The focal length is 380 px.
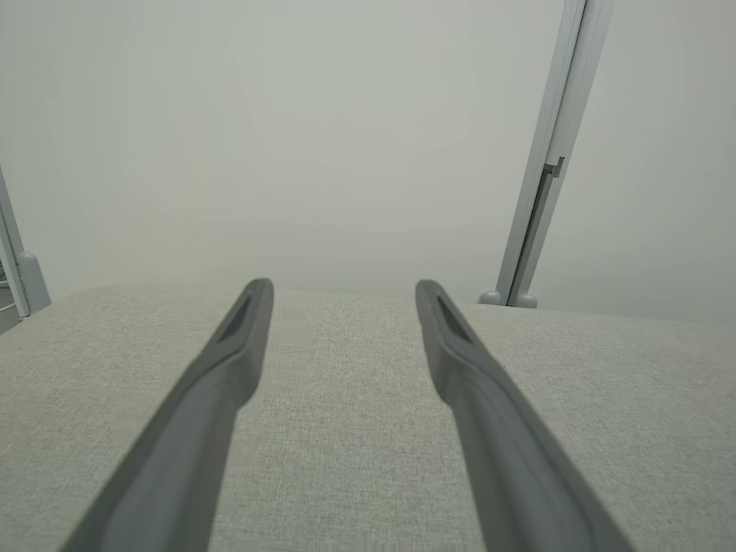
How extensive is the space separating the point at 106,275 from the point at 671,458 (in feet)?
3.104

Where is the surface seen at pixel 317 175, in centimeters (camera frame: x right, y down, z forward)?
(-9.0, -18.3, 67.2)

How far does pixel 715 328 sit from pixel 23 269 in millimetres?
1243

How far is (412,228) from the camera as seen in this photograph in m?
0.709

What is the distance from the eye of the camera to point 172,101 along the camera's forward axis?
62.4 centimetres

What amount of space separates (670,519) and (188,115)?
768 mm

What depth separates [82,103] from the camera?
63.2 cm

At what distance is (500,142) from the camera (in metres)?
0.632

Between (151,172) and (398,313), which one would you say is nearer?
(398,313)

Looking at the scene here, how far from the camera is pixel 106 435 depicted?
0.248 metres

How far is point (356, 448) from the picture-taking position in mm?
252

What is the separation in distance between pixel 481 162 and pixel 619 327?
13.73 inches

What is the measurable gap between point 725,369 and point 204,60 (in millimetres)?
795

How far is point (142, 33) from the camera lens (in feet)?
1.900

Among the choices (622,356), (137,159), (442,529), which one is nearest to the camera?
(442,529)

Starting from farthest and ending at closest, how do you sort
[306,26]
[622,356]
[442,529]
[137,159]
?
[137,159]
[306,26]
[622,356]
[442,529]

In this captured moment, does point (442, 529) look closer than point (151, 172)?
Yes

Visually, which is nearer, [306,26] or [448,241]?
[306,26]

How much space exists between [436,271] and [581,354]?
0.394 meters

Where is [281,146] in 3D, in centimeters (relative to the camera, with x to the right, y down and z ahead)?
(-15.1, -23.0, 65.1)

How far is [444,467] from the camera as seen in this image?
0.800 feet

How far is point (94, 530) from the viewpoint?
48 millimetres

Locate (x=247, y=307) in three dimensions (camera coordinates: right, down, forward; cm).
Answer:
(-2.9, 0.7, 9.1)
